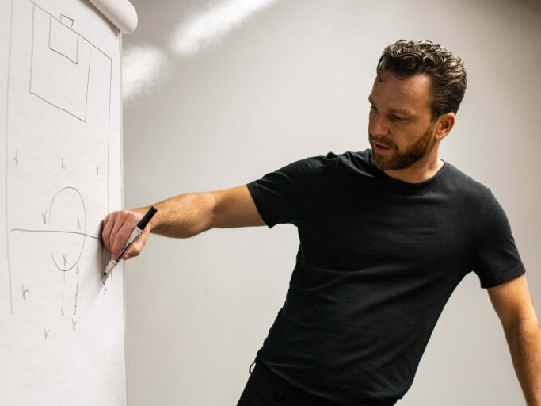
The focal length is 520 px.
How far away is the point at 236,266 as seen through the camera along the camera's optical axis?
72.1 inches

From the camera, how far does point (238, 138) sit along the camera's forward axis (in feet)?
6.08

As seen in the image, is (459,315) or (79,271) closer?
(79,271)

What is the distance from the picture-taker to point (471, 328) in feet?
6.67

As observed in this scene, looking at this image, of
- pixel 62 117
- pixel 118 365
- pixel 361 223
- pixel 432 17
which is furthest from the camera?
pixel 432 17

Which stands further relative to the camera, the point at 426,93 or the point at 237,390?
the point at 237,390

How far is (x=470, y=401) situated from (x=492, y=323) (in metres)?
0.31

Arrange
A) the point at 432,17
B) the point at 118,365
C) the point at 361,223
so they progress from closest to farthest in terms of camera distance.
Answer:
the point at 118,365
the point at 361,223
the point at 432,17

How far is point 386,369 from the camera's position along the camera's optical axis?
3.67ft

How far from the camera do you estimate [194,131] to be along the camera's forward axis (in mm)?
1811

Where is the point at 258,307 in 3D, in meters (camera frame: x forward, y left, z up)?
(1.85, 0.04, -0.37)

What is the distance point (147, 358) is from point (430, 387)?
42.0 inches

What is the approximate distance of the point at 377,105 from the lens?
46.6 inches

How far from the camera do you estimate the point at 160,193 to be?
5.80 feet

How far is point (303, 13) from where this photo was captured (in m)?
1.95

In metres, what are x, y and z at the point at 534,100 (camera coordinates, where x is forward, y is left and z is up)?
(2.18, -1.11, 0.43)

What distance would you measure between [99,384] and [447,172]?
0.89 m

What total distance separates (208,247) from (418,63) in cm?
97

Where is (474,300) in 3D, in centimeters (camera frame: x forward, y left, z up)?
(204, -80, -38)

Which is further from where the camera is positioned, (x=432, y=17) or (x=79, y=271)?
(x=432, y=17)

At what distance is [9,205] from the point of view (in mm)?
598

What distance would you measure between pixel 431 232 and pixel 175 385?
1.05 meters

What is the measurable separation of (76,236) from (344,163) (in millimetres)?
672
